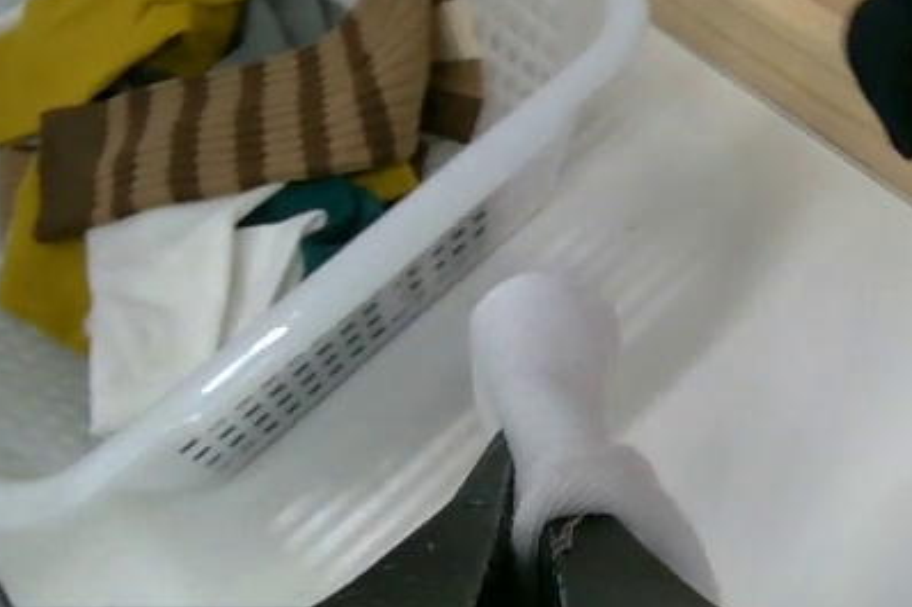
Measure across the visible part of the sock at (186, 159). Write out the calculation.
True size ≈ 17.6 cm
Endpoints: (42, 240), (432, 23)
Size in the image = √((432 - 42)² + (240 - 23)²) = 446 px
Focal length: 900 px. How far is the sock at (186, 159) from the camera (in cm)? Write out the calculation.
Depth = focal length · true size / size in the image = 900 · 17.6 / 446 = 35.5 cm
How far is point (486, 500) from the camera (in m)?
0.111
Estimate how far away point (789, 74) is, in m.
0.372
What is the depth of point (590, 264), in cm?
36.7
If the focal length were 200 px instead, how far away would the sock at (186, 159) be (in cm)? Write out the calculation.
Depth = focal length · true size / size in the image = 200 · 17.6 / 446 = 7.9 cm
